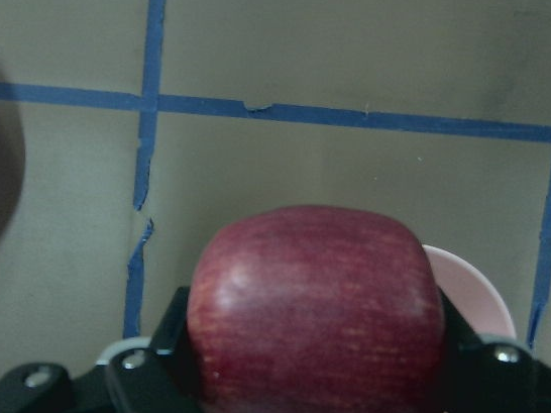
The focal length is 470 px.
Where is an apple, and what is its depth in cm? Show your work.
Position in the image: (316, 324)
Edge pixels: (188, 323), (443, 323)
Size in pixels = 443 − 188 = 255 px
True size ≈ 6.6 cm
Distance from the camera = focal length × true size / size in pixels = 470 × 6.6 / 255 = 12.2 cm
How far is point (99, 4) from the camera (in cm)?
26.9
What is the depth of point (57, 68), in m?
0.270
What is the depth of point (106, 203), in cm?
27.7
